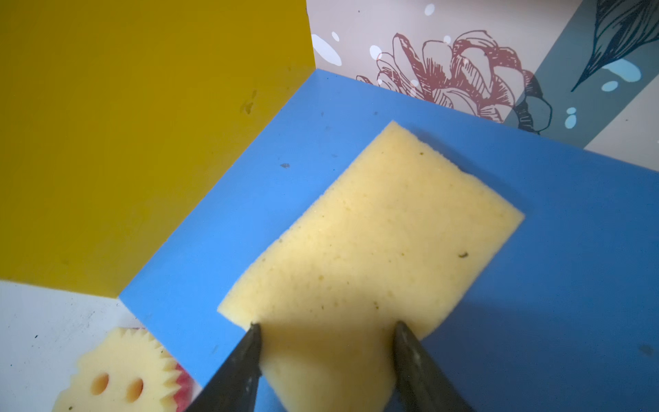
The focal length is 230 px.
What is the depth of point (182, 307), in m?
0.118
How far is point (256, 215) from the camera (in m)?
0.138
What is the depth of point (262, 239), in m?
0.130
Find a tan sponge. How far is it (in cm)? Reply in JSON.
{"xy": [385, 228], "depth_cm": 10.0}
